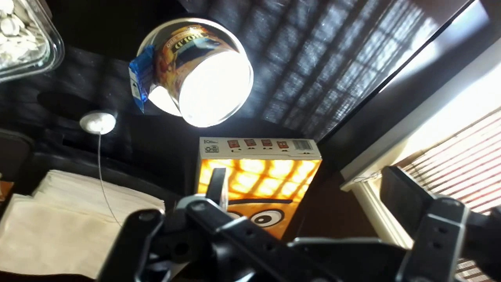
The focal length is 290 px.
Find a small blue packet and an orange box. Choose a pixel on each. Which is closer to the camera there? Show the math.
Small blue packet: at (141, 75), depth ≈ 27.3 cm
Orange box: at (258, 176), depth ≈ 46.0 cm
Compare the depths: 27.3 < 46.0
Closer to the camera: small blue packet
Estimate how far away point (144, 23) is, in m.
0.32
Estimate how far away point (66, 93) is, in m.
0.35
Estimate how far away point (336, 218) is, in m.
1.13
